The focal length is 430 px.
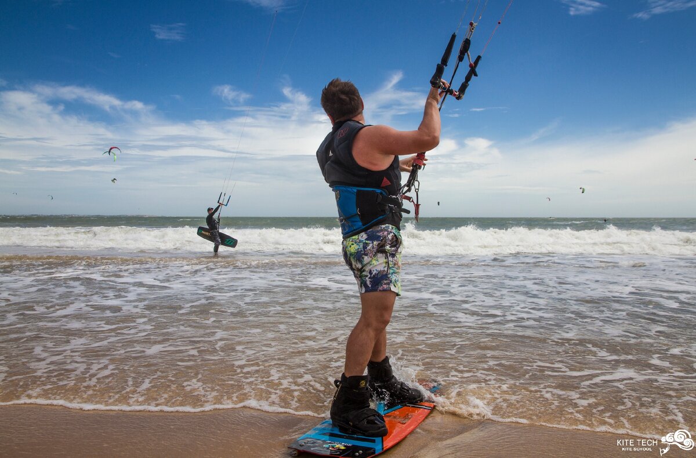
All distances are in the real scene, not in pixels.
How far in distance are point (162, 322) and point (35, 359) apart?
5.26 ft

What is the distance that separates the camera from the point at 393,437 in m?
2.49

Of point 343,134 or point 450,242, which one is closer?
point 343,134

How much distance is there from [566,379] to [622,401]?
18.2 inches

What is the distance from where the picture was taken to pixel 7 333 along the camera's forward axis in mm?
4773

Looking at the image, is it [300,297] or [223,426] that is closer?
[223,426]

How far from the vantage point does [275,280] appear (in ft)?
30.5

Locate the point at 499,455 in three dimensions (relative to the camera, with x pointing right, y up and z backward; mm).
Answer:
(820, -1232, -2342)

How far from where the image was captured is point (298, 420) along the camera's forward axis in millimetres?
2799

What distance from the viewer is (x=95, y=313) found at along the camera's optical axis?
590cm

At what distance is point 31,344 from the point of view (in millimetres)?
4371

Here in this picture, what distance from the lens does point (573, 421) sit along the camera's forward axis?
8.92ft

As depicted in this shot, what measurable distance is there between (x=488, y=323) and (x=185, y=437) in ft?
12.8

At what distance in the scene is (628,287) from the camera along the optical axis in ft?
26.8

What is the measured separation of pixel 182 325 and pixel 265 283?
11.8ft

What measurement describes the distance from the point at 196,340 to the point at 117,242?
19830 mm

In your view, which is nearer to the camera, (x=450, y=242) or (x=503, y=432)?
(x=503, y=432)

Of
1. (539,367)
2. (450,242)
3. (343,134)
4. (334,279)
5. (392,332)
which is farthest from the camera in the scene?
(450,242)

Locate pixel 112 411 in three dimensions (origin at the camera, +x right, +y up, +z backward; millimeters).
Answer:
(-1569, -1214, -2873)

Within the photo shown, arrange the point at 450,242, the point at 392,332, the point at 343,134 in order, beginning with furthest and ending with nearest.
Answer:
1. the point at 450,242
2. the point at 392,332
3. the point at 343,134

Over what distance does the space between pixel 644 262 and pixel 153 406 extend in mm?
14402

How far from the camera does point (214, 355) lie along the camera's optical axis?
406 cm

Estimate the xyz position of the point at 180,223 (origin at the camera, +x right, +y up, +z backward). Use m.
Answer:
(-20.18, 0.66, -51.88)
